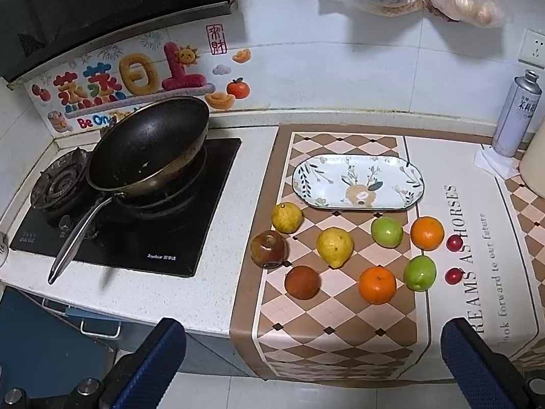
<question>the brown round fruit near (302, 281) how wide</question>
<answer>5.8 centimeters</answer>
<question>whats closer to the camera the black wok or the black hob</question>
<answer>the black hob</answer>
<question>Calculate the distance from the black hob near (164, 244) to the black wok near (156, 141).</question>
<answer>28.7 centimeters</answer>
